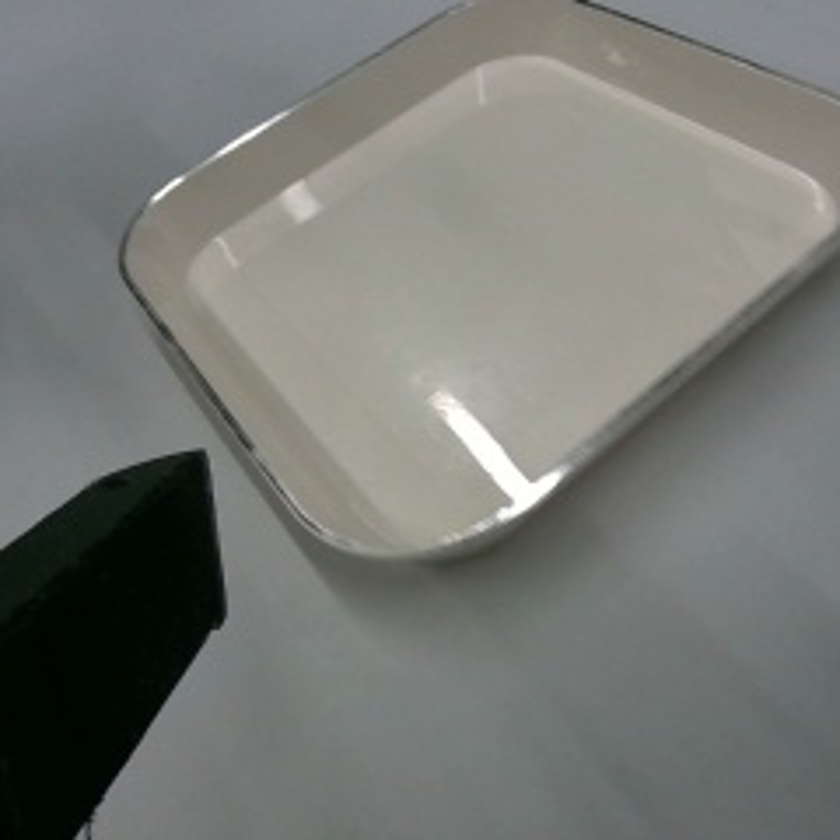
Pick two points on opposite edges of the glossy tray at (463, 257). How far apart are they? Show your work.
Physical size ≈ 15.1 cm
Opposite edges: (236, 433), (739, 60)
Apparent size = sqrt((739 - 236)^2 + (433 - 60)^2) = 626 px
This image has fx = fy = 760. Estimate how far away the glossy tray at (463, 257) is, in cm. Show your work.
Distance from the camera = focal length * physical size / apparent size = 760 * 15.1 / 626 = 18.3 cm
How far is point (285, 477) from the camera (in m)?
0.152
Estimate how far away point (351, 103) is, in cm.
22.7
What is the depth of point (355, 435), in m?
0.166
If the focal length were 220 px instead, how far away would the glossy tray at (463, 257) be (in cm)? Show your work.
Distance from the camera = focal length * physical size / apparent size = 220 * 15.1 / 626 = 5.3 cm
